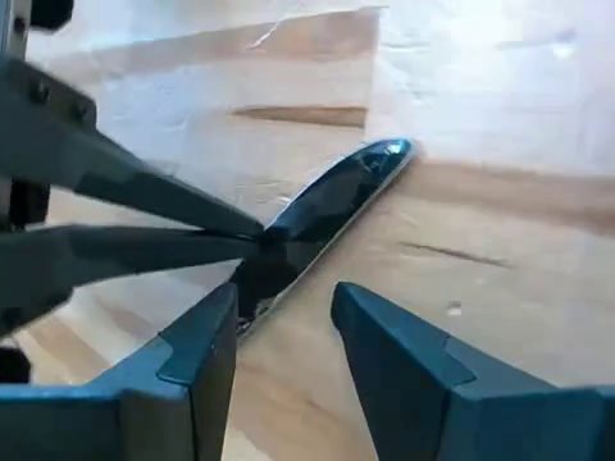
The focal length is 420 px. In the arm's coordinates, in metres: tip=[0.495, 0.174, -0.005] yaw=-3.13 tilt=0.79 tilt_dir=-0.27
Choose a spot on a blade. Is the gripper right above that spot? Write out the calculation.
Blade: pixel (320, 213)
Where the gripper would land: (307, 298)
Error right in the image ≈ 0.004 m
Error up in the image ≈ 0.024 m
Image right, in the arm's axes = (cos(yaw), sin(yaw)) = (cos(-3.13), sin(-3.13)) = (-1.000, -0.012)
Image up, in the arm's axes = (-sin(yaw), cos(yaw)) = (0.012, -1.000)
Move = error right * image right + error up * image up = 0.004 * (-1.000, -0.012) + 0.024 * (0.012, -1.000) = (-0.004, -0.024) m
Target = tip + move = (0.495, 0.174) + (-0.004, -0.024) = (0.491, 0.150) m
Distance to move = sqrt((-0.004)^2 + (-0.024)^2) = 0.024 m
Lined up (within 0.02 m)? 0.024 >= 0.02, so no
